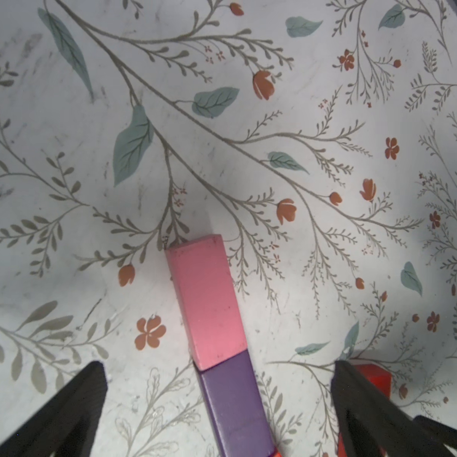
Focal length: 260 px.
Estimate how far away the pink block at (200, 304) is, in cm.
13.5
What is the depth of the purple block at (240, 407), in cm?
14.2
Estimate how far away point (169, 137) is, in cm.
13.7
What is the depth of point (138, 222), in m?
0.131
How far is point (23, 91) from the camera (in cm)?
11.3
